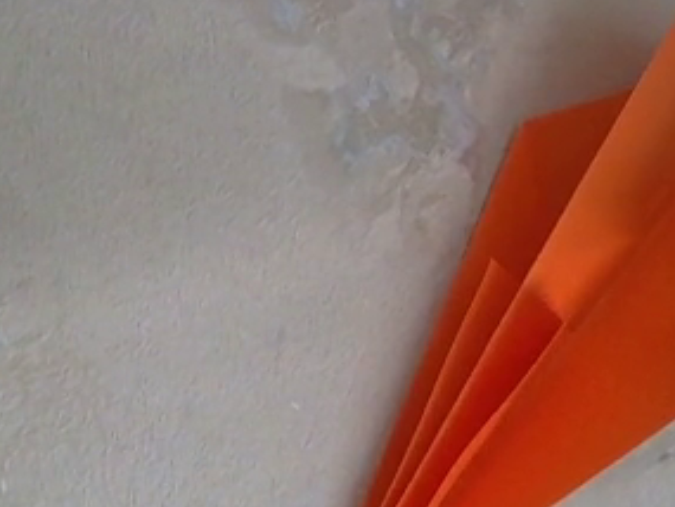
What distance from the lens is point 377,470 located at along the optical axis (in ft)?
0.670

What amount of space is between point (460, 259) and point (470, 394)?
0.102 feet

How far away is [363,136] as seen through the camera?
20.4cm

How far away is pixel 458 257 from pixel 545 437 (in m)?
0.047

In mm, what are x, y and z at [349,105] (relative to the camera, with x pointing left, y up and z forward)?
(-2, 32, 202)

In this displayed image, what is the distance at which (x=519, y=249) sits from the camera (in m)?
0.226

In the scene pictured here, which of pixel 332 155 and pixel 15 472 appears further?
pixel 332 155

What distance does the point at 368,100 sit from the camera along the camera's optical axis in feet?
0.672

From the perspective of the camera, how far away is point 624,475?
250 mm

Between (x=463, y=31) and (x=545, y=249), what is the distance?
55 millimetres

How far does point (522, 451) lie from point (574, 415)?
15 mm

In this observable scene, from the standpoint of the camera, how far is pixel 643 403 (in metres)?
0.223

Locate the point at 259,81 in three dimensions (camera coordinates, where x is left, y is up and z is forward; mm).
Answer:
(16, 35, 189)

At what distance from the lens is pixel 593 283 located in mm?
229

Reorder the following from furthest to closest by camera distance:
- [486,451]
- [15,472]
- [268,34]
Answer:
[486,451], [268,34], [15,472]

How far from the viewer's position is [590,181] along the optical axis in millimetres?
226

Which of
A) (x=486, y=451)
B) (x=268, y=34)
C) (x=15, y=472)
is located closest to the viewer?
(x=15, y=472)

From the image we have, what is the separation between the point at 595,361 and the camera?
8.82 inches

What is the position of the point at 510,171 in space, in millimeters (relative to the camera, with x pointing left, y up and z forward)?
(-41, 20, 227)

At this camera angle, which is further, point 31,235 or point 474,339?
point 474,339

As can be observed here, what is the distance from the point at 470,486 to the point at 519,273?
51mm

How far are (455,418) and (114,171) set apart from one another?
0.095m

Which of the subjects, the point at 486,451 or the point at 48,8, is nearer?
the point at 48,8
